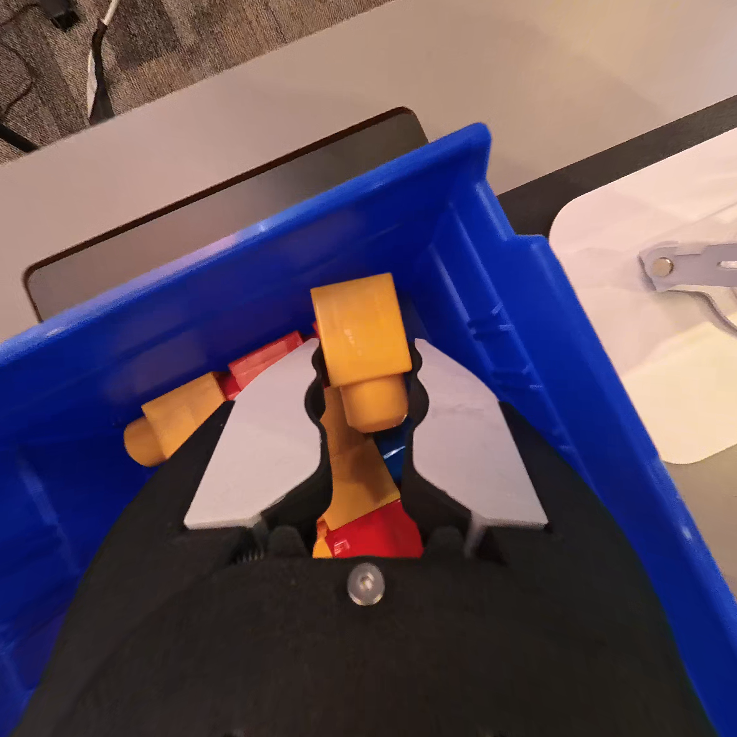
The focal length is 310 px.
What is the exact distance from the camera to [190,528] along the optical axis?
60 mm

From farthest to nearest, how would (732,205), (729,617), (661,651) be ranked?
(732,205)
(729,617)
(661,651)

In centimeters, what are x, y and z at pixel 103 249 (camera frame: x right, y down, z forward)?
(-15.9, -7.1, 18.5)

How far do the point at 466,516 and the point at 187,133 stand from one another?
0.249 metres

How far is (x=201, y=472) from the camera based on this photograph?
7.1 cm

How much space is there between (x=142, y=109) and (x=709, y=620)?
0.338 metres

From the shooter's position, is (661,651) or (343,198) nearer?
(661,651)

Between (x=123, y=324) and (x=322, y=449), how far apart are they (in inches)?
2.73

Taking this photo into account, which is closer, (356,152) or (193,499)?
(193,499)

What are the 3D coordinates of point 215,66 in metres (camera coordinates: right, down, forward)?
(-0.474, -0.932, 0.956)

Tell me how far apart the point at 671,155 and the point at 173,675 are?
1.008ft

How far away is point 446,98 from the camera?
18.9 centimetres

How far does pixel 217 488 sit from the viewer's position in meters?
0.067

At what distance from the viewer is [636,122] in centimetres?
18.9

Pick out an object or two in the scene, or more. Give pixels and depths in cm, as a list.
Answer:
- blue bin (279,255): 9.3 cm

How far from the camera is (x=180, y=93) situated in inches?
7.39

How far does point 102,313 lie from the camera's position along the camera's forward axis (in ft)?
0.268

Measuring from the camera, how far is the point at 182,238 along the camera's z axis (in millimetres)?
185
